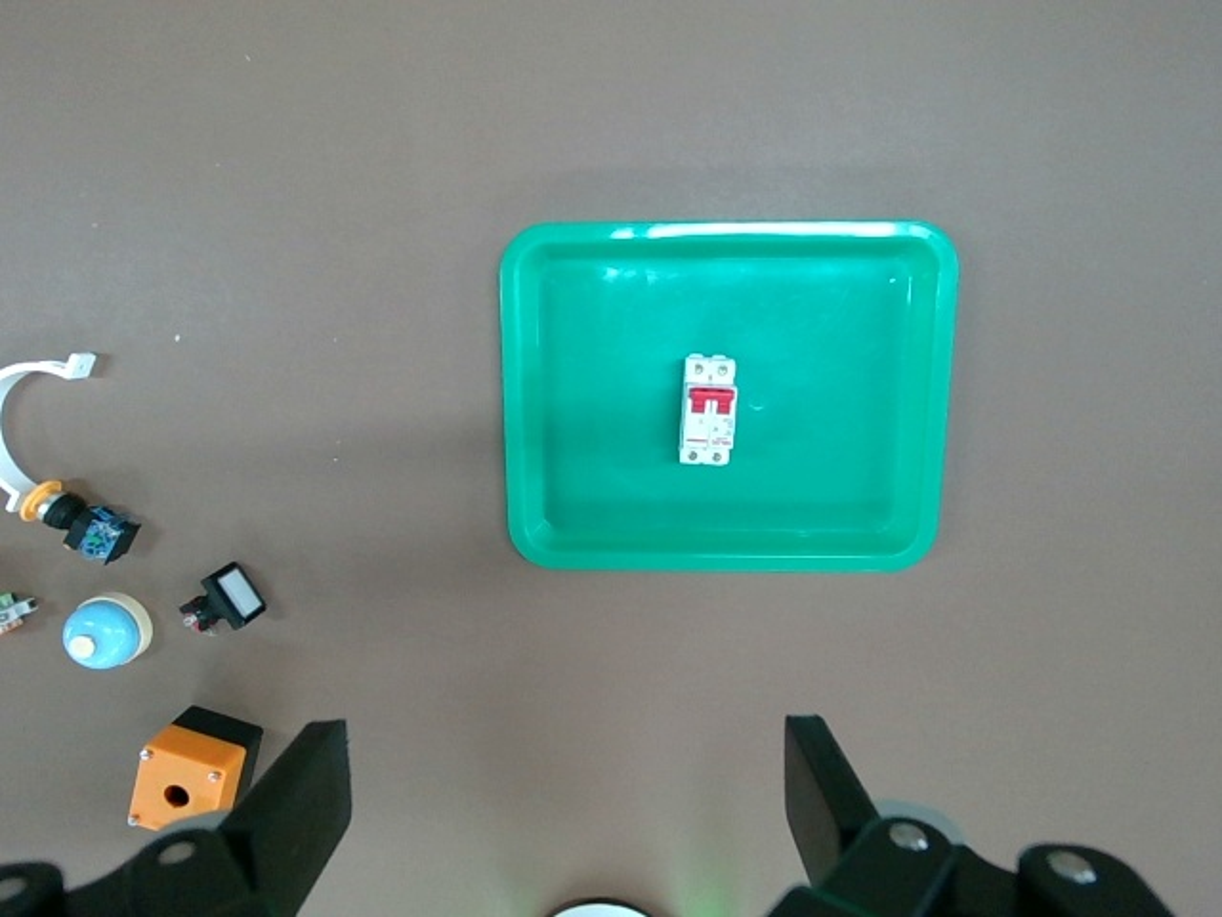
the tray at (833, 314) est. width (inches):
12.9
